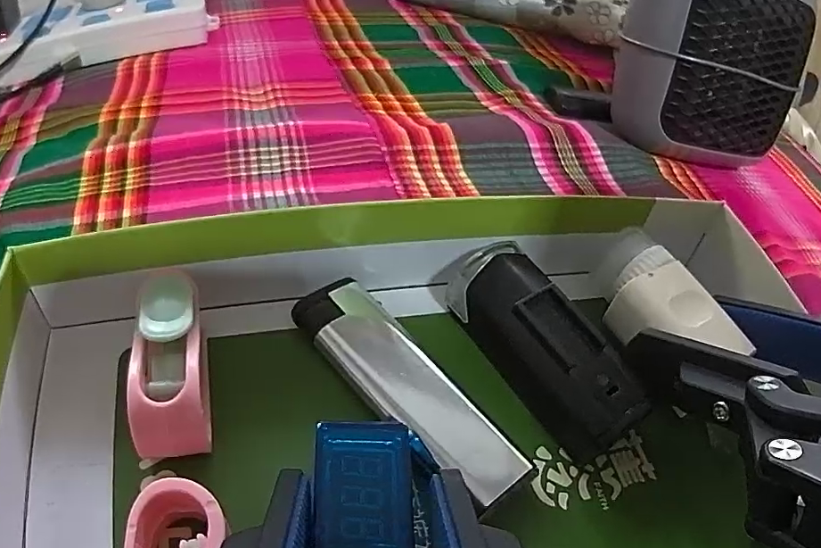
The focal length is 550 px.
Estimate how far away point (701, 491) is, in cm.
13.5
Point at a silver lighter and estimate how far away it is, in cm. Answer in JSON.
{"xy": [412, 399], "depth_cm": 13.6}
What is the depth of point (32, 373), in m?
0.135
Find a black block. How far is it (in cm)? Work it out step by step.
Location: (545, 345)
Edges: (506, 381), (585, 318)
Span in pixels = sqrt((585 - 506)^2 + (381 - 318)^2) = 101 px
Physical span ≈ 2.8 cm
Depth = focal length * physical span / span in pixels = 550 * 2.8 / 101 = 15.2 cm
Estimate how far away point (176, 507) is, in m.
0.109
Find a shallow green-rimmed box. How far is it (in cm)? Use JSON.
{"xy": [11, 292], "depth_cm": 12.6}
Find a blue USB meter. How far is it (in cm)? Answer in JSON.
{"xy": [363, 524], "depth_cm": 10.8}
